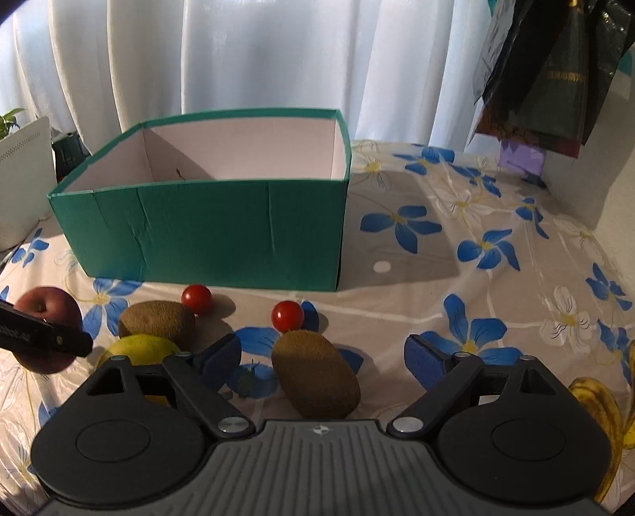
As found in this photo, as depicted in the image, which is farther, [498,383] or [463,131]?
[463,131]

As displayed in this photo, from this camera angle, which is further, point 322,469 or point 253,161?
point 253,161

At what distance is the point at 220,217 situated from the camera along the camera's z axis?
20.4cm

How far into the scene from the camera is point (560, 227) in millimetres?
374

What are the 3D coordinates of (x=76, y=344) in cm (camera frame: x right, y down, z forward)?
(-14.6, 4.6, 12.7)

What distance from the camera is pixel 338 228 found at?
21.3 centimetres

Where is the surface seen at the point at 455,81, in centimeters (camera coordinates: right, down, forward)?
(25.5, -35.3, 43.8)

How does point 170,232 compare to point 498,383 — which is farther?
point 170,232

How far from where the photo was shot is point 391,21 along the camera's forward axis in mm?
371

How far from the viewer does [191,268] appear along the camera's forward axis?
24.3 cm

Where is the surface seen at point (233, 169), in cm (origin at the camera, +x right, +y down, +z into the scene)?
(-12.3, -13.8, 38.9)

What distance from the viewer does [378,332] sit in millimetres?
232

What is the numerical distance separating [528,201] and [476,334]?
330 mm

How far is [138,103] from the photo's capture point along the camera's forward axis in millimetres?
418

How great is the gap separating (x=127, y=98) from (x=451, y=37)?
604mm

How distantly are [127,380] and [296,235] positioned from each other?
0.541 feet

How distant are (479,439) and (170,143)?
1.469 feet

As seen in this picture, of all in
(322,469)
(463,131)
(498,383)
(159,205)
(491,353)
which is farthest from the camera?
(463,131)

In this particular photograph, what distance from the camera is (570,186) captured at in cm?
41.5

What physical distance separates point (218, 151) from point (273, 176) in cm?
8.6

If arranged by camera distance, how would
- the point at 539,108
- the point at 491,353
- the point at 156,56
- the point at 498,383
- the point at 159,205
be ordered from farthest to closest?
the point at 156,56 → the point at 539,108 → the point at 491,353 → the point at 159,205 → the point at 498,383

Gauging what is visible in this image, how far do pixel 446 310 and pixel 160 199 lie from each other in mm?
252

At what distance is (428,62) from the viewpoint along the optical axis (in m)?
0.416
